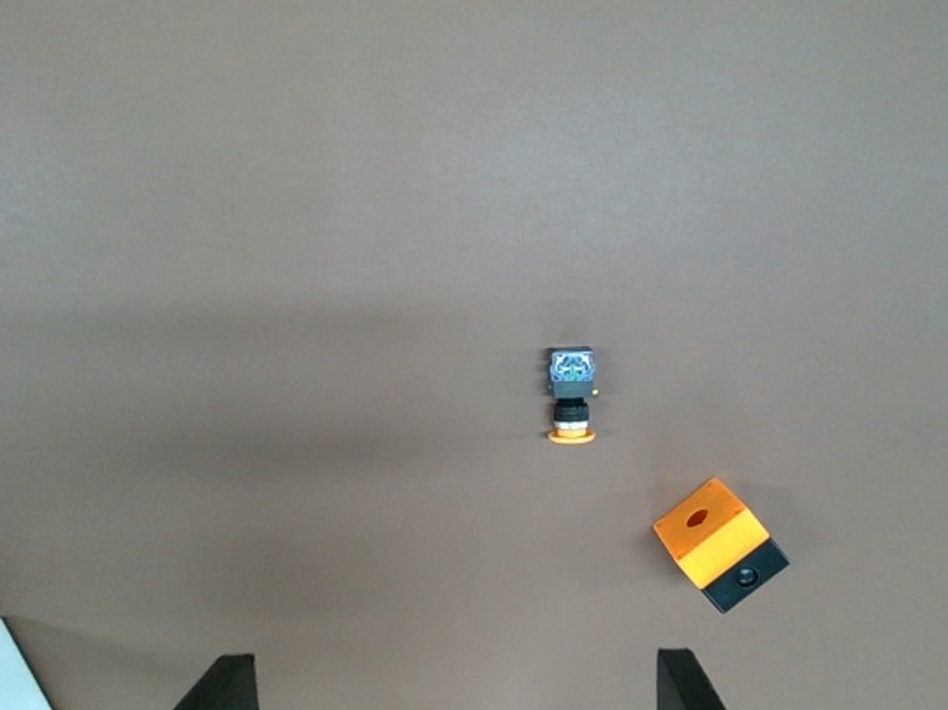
sideways alignment to the block @ 718,543: Right 0.18m.
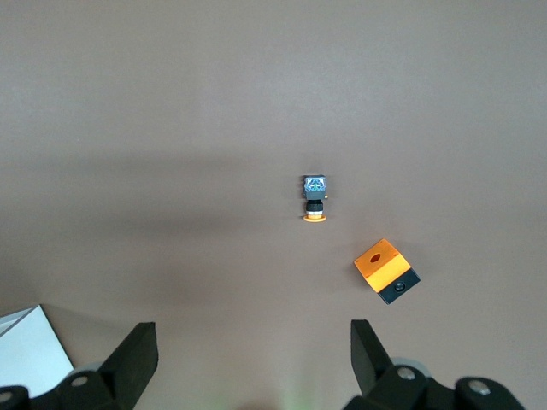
sideways alignment to the block @ 385,268: Right 0.19m.
